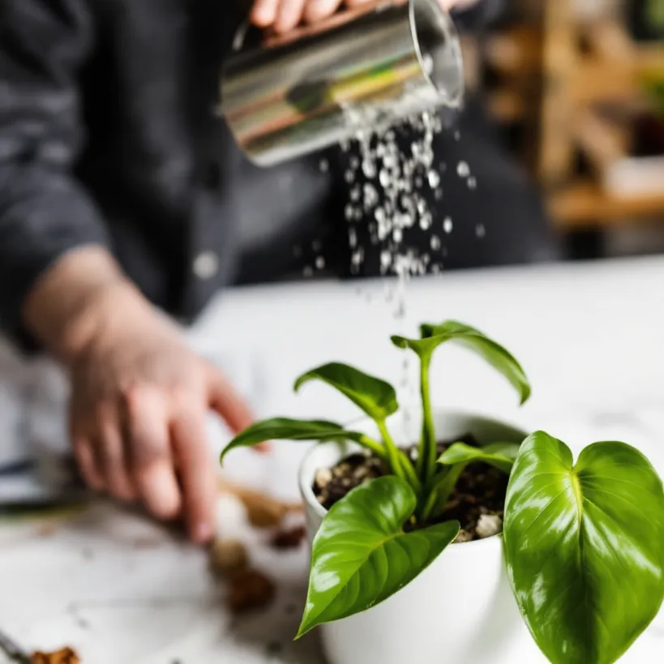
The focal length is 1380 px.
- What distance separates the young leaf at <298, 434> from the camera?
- 68 cm.
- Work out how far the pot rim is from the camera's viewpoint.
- 74 cm.
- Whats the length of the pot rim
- 12 cm.
